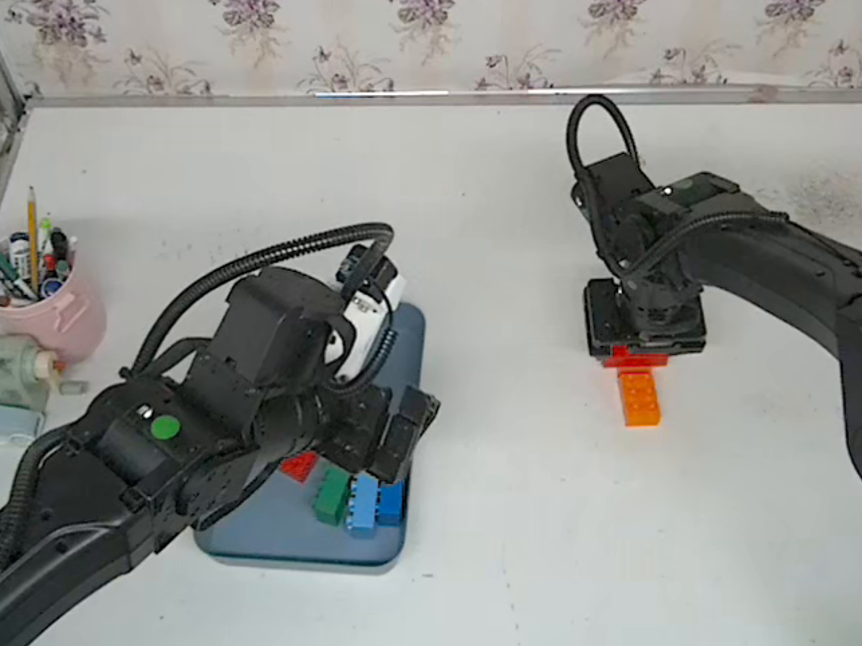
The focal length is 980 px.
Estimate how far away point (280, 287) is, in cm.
58.9
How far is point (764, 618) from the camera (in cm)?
84.5
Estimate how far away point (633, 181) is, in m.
0.83
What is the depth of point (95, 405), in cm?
53.8
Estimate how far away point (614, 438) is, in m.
0.94
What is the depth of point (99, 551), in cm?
49.0
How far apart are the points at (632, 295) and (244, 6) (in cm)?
61.7
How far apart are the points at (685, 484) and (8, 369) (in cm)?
63.5
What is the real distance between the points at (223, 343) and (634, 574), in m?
0.48
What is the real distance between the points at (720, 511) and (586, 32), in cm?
59.7
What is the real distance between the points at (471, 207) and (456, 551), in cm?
40.1
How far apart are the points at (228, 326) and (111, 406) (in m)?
0.08
